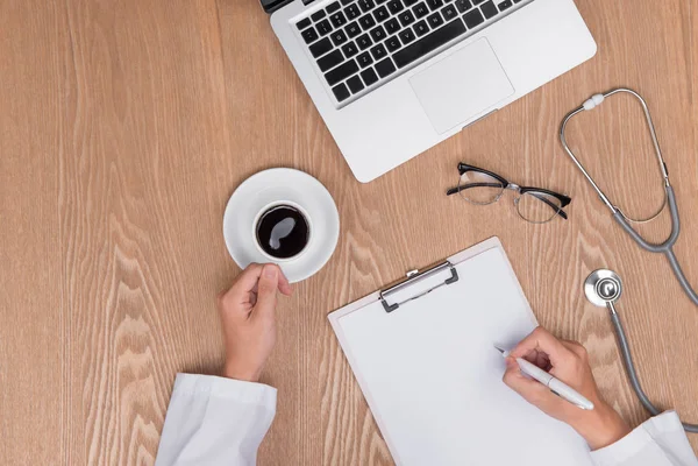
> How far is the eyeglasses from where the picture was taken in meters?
~1.27 m.
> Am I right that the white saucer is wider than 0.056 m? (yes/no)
Yes.
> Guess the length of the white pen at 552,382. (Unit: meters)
~0.13 m.
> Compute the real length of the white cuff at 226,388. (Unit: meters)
~0.12 m.
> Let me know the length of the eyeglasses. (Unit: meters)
~0.14 m.
